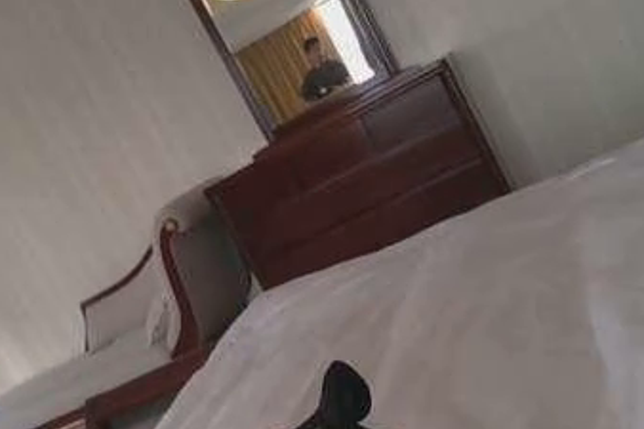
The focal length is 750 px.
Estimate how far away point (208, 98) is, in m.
3.61
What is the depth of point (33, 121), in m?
3.86
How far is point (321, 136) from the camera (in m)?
3.08
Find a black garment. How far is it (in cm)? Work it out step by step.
Pixel: (328, 77)
Opposite edges: (301, 91), (345, 68)
Span in the image = √((345 - 301)² + (91 - 68)²) = 50 px
Actual span ≈ 22.7 cm
Distance = focal length × actual span / span in the image = 750 × 22.7 / 50 = 340.5 cm
